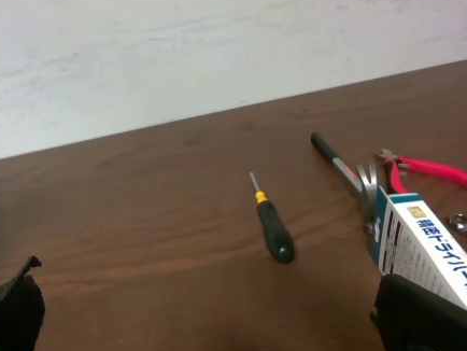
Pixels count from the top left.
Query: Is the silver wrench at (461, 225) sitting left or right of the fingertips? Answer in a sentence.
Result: In this image, the silver wrench at (461, 225) sits on the gripper's right.
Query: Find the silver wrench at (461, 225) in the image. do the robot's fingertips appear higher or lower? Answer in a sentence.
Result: The robot's fingertips are lower in the image.
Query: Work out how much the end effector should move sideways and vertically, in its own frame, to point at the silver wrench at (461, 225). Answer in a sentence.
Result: The in-plane displacement from the gripper axis to the silver wrench at (461, 225) amounts to 22.2 centimeters to the right and 9.4 centimeters down.
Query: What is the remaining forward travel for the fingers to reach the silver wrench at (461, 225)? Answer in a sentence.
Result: For the fingertips to be even with the silver wrench at (461, 225), the arm must advance 18.7 centimeters.
